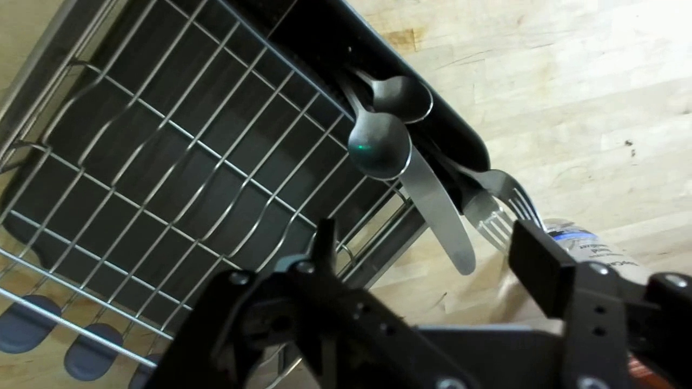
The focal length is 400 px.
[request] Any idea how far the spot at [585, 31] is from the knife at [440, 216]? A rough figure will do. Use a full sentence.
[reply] Between the spot at [585, 31] and the knife at [440, 216], the distance is 335 mm.
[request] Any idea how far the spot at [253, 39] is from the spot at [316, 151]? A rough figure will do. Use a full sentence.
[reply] Between the spot at [253, 39] and the spot at [316, 151], the distance is 117 mm.
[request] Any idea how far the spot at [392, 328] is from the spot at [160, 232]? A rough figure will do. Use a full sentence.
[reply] Between the spot at [392, 328] and the spot at [160, 232], the distance is 375 mm.
